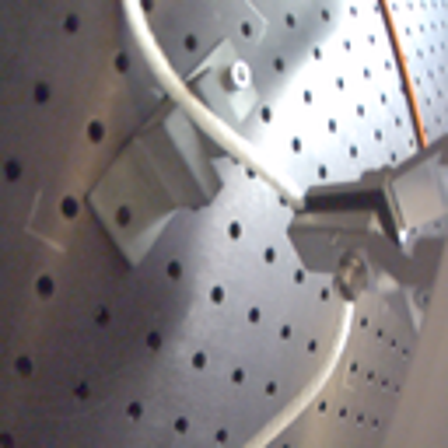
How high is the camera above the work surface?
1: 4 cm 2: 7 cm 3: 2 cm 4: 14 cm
4: 14 cm
